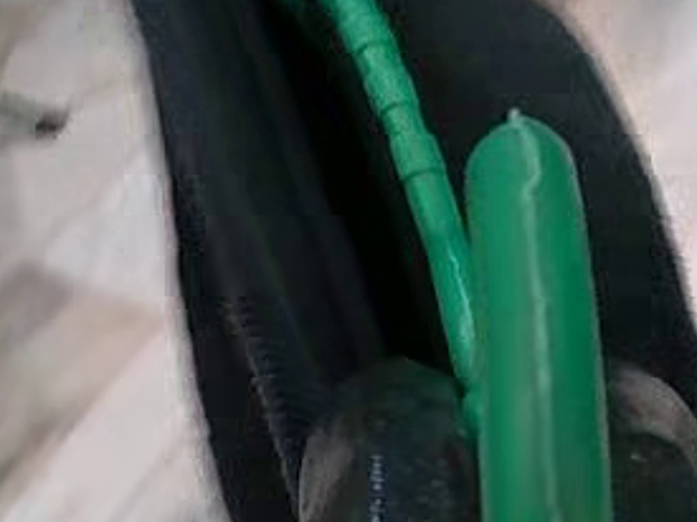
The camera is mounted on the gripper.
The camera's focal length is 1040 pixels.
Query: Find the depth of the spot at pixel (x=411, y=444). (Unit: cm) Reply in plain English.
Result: The spot at pixel (x=411, y=444) lies at roughly 6.8 cm from the camera.
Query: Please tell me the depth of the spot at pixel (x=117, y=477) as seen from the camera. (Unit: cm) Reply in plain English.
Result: The camera is separated from the spot at pixel (x=117, y=477) by 105.1 cm.
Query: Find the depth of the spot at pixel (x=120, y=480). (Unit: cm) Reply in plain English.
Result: In this image, the depth of the spot at pixel (x=120, y=480) is roughly 104.8 cm.
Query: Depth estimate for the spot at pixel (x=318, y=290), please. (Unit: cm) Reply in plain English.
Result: In this image, the depth of the spot at pixel (x=318, y=290) is roughly 10.3 cm.
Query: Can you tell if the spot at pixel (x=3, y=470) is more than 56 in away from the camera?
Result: No.
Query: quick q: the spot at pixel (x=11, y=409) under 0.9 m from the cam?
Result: No.
